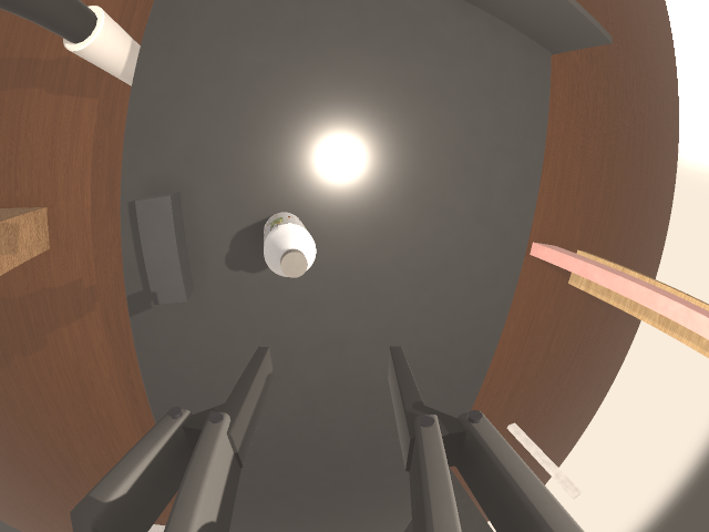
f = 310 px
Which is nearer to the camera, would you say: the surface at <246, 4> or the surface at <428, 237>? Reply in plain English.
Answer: Pretty sure it's the surface at <246, 4>.
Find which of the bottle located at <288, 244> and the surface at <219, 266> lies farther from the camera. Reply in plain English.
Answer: My answer is the surface at <219, 266>.
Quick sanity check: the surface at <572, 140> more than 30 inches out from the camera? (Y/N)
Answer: Y
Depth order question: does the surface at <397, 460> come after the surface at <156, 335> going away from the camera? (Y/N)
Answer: Y
